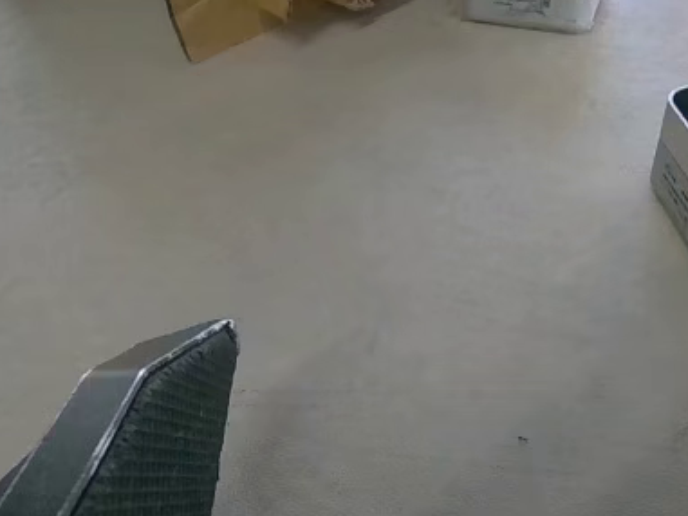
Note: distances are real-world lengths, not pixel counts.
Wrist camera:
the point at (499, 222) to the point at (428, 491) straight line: 0.066 m
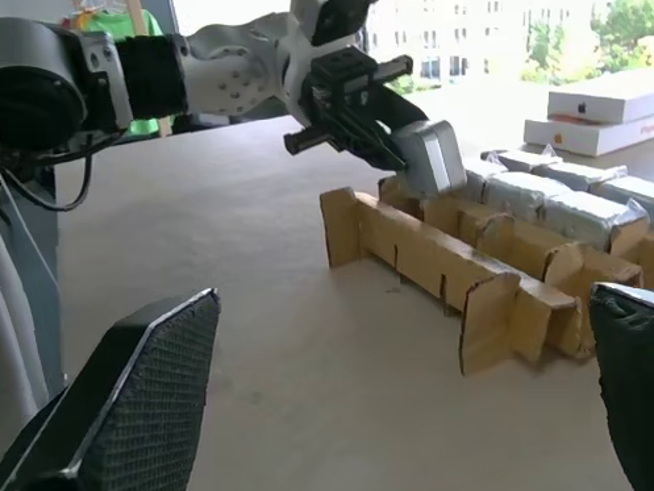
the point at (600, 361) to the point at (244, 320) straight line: 0.233 m
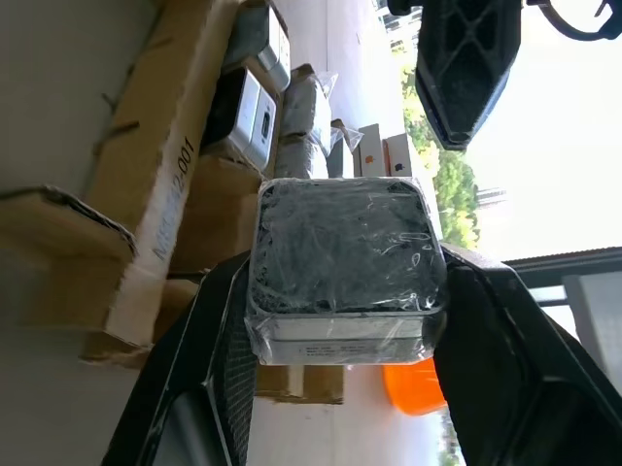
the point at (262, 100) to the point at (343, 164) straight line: 0.101 m
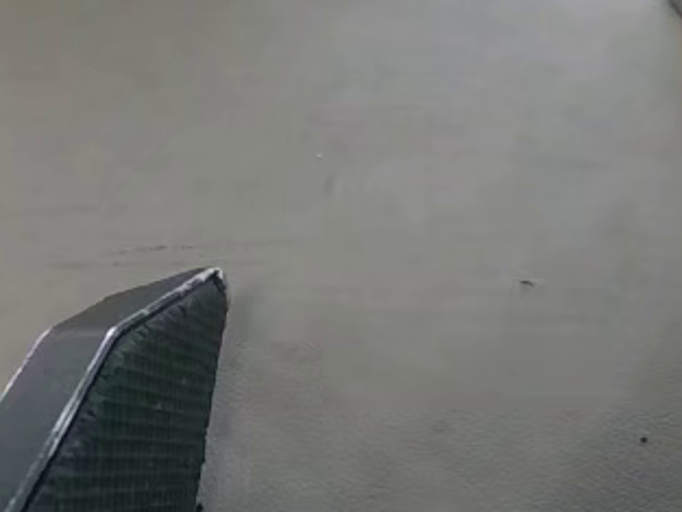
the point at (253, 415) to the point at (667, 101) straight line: 0.081 m
